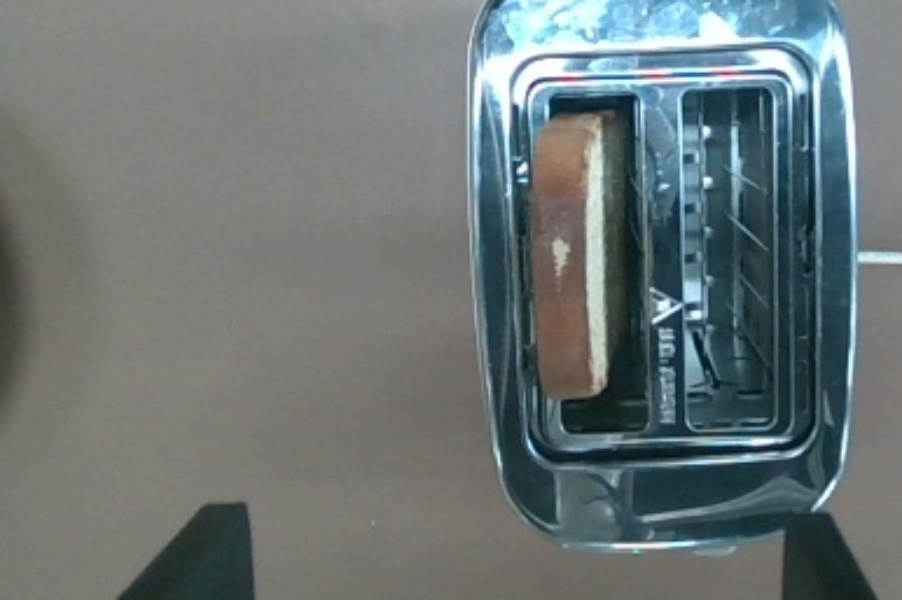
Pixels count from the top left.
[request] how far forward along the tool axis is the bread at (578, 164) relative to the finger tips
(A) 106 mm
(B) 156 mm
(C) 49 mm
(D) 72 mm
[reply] (B)
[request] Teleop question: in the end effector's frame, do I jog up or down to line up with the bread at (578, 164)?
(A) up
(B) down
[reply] (A)
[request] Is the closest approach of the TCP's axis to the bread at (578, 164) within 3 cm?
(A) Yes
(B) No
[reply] (B)
